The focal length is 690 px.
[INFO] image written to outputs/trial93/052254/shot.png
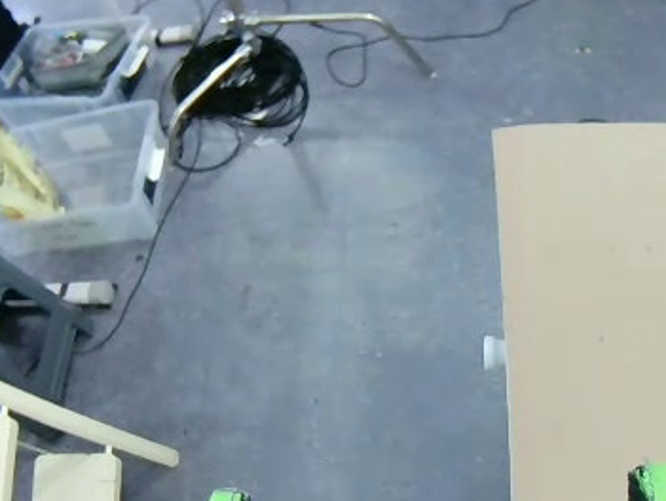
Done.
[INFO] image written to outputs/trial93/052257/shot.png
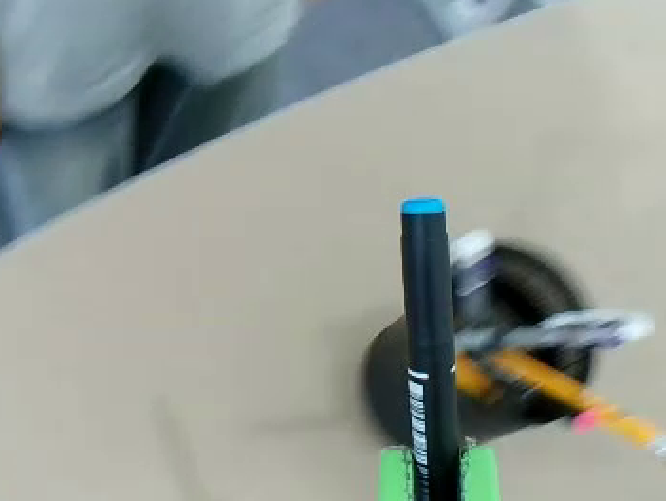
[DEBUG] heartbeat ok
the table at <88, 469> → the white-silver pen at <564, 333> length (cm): 23
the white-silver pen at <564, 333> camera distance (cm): 28
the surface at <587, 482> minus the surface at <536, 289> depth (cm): 6
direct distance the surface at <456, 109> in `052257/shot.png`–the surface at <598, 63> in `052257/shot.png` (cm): 16
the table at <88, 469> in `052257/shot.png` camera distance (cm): 30
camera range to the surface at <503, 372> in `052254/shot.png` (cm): 141
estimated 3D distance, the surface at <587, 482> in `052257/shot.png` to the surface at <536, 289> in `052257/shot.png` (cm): 14
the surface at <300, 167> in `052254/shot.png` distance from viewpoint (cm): 180
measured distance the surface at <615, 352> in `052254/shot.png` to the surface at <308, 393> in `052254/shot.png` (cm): 104
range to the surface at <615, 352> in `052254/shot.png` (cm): 50
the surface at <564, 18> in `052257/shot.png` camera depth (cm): 53
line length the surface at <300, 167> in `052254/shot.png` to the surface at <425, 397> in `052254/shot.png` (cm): 71
